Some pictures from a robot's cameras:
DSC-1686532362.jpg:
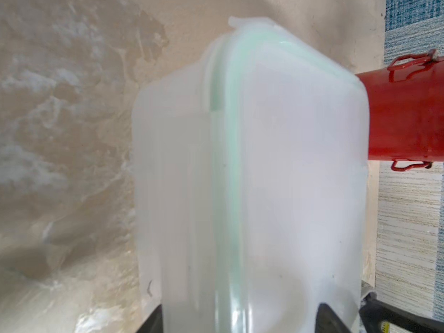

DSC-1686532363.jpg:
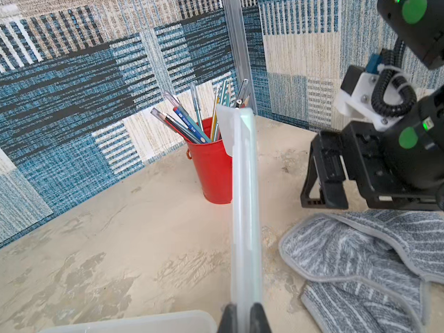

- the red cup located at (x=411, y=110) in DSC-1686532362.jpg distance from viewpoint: 196 millimetres
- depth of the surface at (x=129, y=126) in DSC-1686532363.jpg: 591 millimetres
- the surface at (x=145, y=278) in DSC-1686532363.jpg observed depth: 339 millimetres
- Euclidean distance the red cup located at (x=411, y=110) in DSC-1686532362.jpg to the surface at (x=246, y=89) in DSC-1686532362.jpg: 205 millimetres
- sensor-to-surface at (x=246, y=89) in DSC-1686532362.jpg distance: 70 millimetres
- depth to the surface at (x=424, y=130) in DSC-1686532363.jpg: 162 millimetres
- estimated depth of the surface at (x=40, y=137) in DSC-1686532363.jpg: 505 millimetres
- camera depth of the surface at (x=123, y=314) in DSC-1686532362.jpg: 122 millimetres
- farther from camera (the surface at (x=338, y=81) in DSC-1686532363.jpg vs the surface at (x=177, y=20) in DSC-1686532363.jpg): the surface at (x=177, y=20) in DSC-1686532363.jpg
